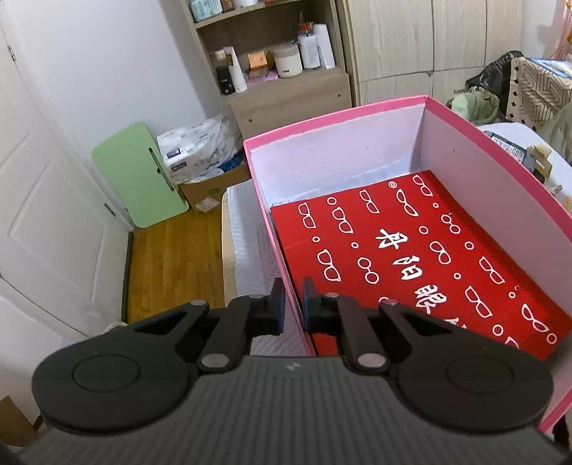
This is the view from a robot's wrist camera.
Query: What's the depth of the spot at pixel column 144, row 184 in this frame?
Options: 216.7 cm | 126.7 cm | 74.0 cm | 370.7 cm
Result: 126.7 cm
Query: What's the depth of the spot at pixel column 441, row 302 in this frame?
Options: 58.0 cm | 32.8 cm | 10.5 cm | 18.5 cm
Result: 18.5 cm
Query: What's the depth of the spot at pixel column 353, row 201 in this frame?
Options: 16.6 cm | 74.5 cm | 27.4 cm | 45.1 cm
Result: 27.4 cm
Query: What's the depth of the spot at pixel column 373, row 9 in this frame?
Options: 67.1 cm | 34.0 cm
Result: 67.1 cm
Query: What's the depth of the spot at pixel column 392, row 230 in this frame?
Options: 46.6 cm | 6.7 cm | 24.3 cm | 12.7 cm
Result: 24.3 cm
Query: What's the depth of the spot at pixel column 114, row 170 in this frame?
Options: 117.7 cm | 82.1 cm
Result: 117.7 cm
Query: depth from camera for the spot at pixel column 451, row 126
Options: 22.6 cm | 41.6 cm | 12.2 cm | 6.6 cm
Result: 22.6 cm
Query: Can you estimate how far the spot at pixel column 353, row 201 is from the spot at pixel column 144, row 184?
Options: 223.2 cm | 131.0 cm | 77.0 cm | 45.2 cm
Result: 131.0 cm
